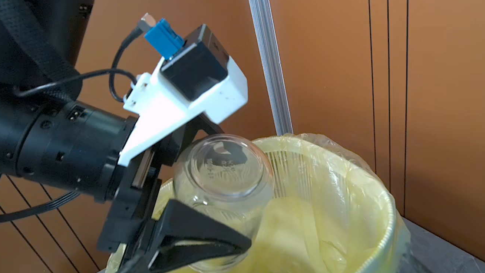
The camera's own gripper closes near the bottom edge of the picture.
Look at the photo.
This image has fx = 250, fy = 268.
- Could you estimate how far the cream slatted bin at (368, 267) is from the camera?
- approximately 0.188 m
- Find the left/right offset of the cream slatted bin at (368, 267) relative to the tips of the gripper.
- 0.071 m right
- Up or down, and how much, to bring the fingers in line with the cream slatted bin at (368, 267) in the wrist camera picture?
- 0.085 m down
